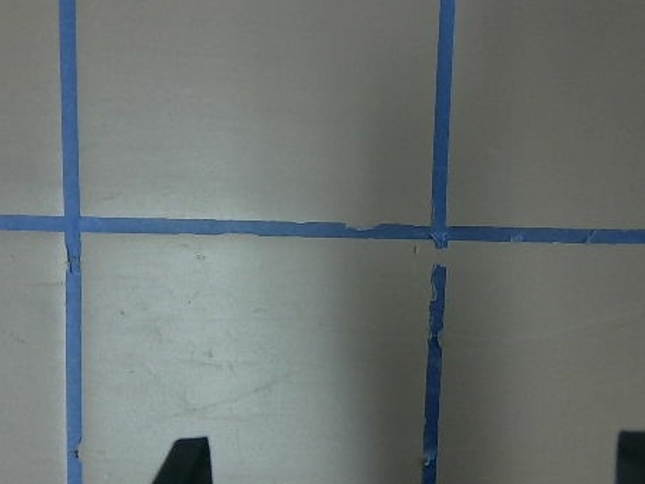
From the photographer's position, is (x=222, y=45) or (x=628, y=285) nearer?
(x=222, y=45)

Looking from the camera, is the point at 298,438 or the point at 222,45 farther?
the point at 298,438

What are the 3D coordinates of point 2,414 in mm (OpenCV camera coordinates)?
(-214, 115, 462)

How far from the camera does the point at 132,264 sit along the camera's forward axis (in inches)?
17.59

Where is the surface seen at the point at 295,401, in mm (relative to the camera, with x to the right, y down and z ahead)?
(-18, 109, 463)

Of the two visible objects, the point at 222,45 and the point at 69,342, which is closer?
the point at 222,45

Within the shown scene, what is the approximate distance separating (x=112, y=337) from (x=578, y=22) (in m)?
0.374

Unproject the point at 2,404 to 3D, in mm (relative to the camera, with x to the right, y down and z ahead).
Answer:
(-214, 108, 461)

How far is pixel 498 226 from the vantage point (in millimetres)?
446

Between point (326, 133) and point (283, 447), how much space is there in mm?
218

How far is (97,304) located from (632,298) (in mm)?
365

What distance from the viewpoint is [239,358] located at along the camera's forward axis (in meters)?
0.458

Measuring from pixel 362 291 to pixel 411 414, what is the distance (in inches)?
3.71

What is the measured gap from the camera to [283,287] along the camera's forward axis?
451mm

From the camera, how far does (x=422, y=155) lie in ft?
1.436

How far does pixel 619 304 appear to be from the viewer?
45.5 centimetres

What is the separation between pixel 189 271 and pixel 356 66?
0.573 ft

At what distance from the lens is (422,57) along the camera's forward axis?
1.403 feet

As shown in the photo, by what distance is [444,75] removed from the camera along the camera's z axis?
16.91 inches

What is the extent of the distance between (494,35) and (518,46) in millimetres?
18

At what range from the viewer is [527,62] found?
1.407ft
